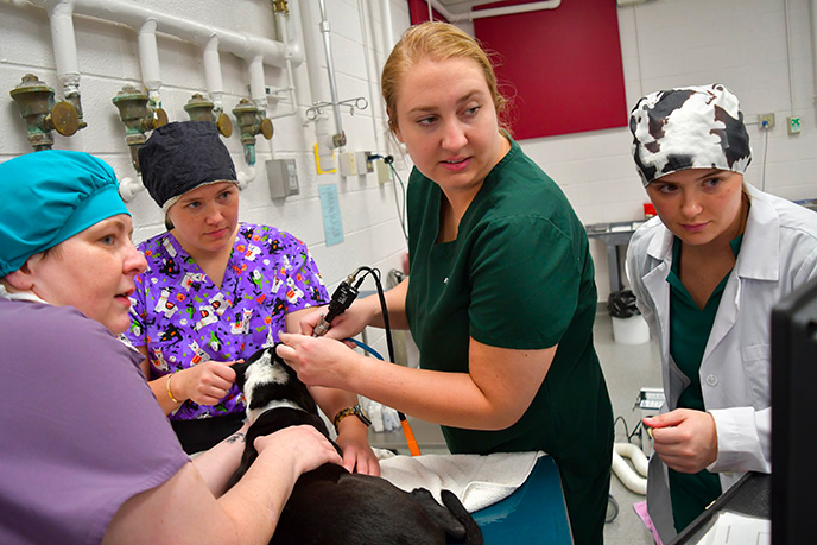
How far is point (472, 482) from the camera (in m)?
1.16
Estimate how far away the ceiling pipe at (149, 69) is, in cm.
182.0
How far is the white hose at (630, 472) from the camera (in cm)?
275.0
